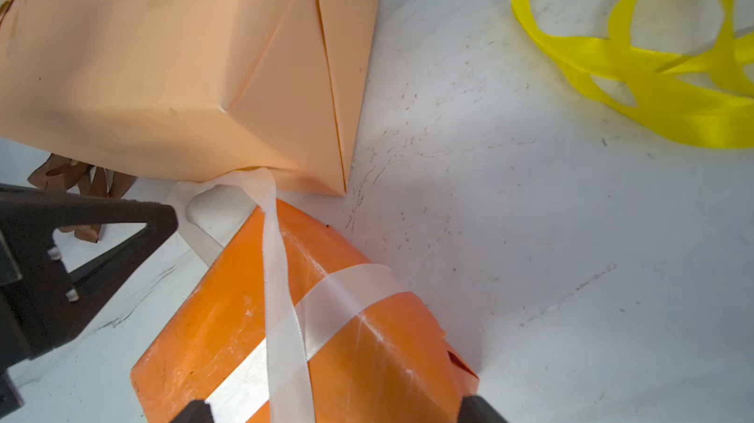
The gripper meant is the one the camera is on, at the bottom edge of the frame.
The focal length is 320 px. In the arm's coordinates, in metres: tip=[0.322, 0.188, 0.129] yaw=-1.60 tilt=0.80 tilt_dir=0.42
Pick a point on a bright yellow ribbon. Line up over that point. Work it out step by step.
Bright yellow ribbon: pixel (689, 108)
Where the gripper would land: (365, 394)
Offset right in the image: about 0.142 m
Offset up in the image: about 0.118 m
Image right, in the arm's axes = (cos(yaw), sin(yaw)) = (cos(-1.60), sin(-1.60)) = (-0.029, -1.000)
Image up, in the arm's axes = (-sin(yaw), cos(yaw)) = (1.000, -0.029)
Move = offset right * image right + offset up * image up = 0.142 * (-0.029, -1.000) + 0.118 * (1.000, -0.029) = (0.114, -0.145) m
Goal = tip + move = (0.322, 0.188) + (0.114, -0.145) = (0.436, 0.043) m
Length of the move = sqrt(0.114^2 + (-0.145)^2) = 0.184 m
Lined up already (within 0.02 m)? 0.184 >= 0.02, so no
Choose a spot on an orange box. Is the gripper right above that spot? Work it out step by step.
Orange box: pixel (391, 379)
Where the gripper would land: (365, 394)
Offset right in the image: about 0.010 m
Offset up in the image: about 0.006 m
Image right, in the arm's axes = (cos(yaw), sin(yaw)) = (cos(-1.60), sin(-1.60)) = (-0.029, -1.000)
Image up, in the arm's axes = (-sin(yaw), cos(yaw)) = (1.000, -0.029)
Move = offset right * image right + offset up * image up = 0.010 * (-0.029, -1.000) + 0.006 * (1.000, -0.029) = (0.006, -0.010) m
Goal = tip + move = (0.322, 0.188) + (0.006, -0.010) = (0.328, 0.178) m
Length of the move = sqrt(0.006^2 + (-0.010)^2) = 0.012 m
Lined up (within 0.02 m)? 0.012 < 0.02, so yes
